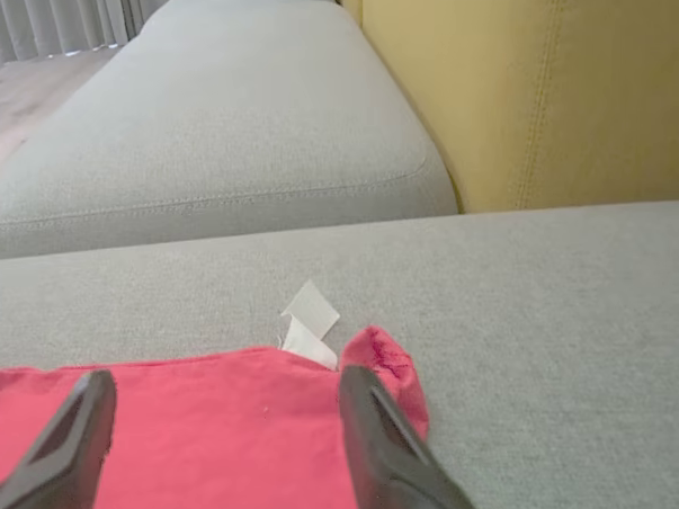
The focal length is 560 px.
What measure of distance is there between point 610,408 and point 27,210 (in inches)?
21.95

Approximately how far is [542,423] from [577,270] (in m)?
0.131

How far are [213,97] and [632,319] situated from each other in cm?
59.7

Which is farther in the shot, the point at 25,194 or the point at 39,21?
the point at 39,21

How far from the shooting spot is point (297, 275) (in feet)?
1.125

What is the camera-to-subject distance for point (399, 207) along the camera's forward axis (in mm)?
592

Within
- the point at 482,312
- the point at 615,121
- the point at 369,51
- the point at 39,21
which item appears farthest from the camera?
the point at 39,21

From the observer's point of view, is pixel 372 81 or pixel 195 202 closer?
pixel 195 202

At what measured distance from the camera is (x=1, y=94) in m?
2.661

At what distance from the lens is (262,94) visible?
0.750 meters

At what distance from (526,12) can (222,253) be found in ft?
1.013

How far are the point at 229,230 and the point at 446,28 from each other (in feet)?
1.084

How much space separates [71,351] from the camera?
0.902 ft

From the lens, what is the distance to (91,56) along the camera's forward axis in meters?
3.242

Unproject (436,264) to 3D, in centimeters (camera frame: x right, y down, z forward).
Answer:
(5.5, 0.7, 34.9)

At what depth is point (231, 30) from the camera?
118.3cm

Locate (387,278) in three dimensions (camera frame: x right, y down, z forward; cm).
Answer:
(2.7, 1.5, 33.4)

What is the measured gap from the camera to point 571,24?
47.7 cm

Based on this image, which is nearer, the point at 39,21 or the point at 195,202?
the point at 195,202

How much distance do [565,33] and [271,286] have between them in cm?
31.1

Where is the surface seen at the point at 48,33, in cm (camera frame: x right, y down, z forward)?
(-178.8, -139.2, 337.3)

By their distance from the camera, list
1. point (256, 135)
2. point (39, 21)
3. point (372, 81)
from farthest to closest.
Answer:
1. point (39, 21)
2. point (372, 81)
3. point (256, 135)

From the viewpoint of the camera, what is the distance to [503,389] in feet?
0.815
